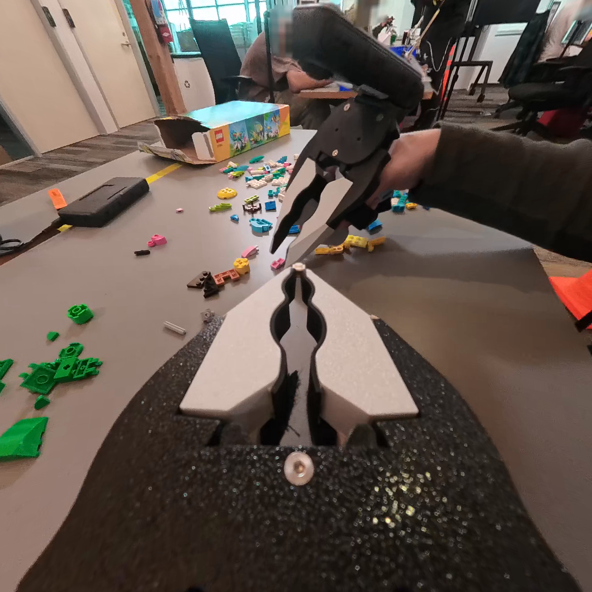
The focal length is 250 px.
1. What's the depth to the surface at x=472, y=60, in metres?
approximately 4.19 m
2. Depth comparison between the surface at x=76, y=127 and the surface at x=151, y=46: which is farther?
the surface at x=76, y=127
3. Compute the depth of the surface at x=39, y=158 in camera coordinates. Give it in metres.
approximately 2.86 m
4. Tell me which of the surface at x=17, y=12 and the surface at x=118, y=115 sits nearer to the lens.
the surface at x=17, y=12
